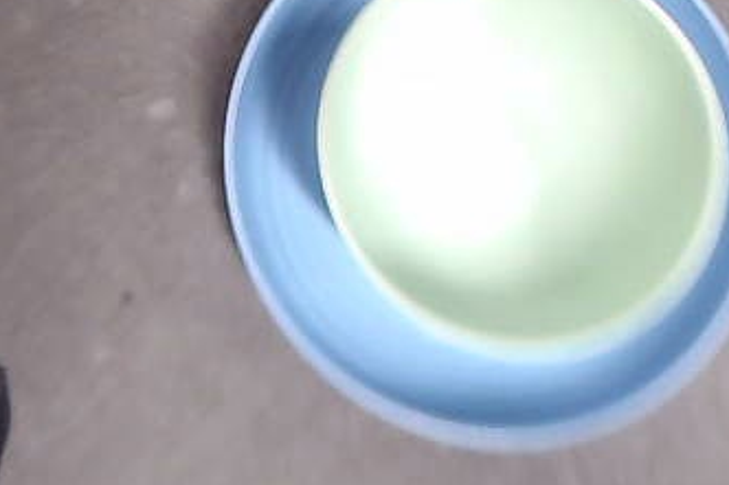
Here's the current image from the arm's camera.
[request] Where is the bowl at (523, 145) left-right relative to the gripper fingers, and how far?
[A] left: 0.054 metres
[B] right: 0.054 metres
[reply] B
[request] Project the fingertip-to-bowl at (523, 145) vector onto the approach axis: how long is it?
[A] 0.256 metres
[B] 1.057 metres
[C] 0.520 metres
[reply] A
